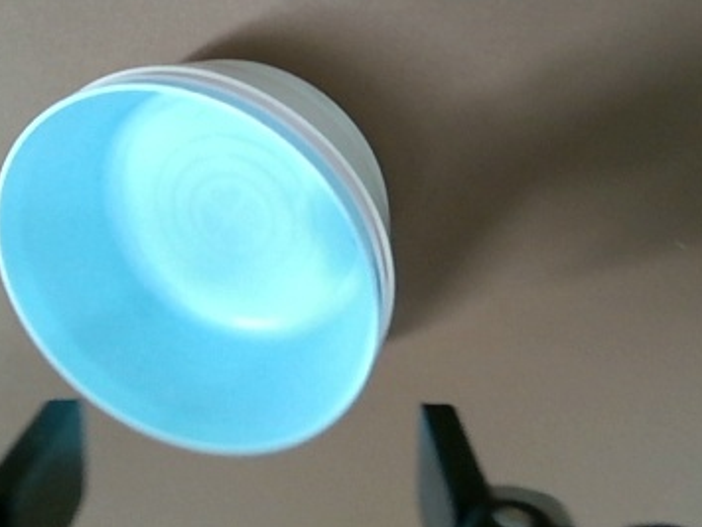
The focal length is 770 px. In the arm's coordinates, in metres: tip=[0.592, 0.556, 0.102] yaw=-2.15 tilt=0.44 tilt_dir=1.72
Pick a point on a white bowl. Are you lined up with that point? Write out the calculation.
White bowl: at (353, 198)
Going straight down, the gripper lands at: (364, 239)
Offset right in the image ≈ 0.006 m
Offset up in the image ≈ 0.030 m
Image right, in the arm's axes = (cos(yaw), sin(yaw)) = (cos(-2.15), sin(-2.15)) = (-0.547, -0.837)
Image up, in the arm's axes = (-sin(yaw), cos(yaw)) = (0.837, -0.547)
Move = offset right * image right + offset up * image up = 0.006 * (-0.547, -0.837) + 0.030 * (0.837, -0.547) = (0.022, -0.021) m
Target = tip + move = (0.592, 0.556) + (0.022, -0.021) = (0.614, 0.535) m
Length of the move = sqrt(0.022^2 + (-0.021)^2) = 0.030 m
Lined up (within 0.02 m)? 0.030 >= 0.02, so no
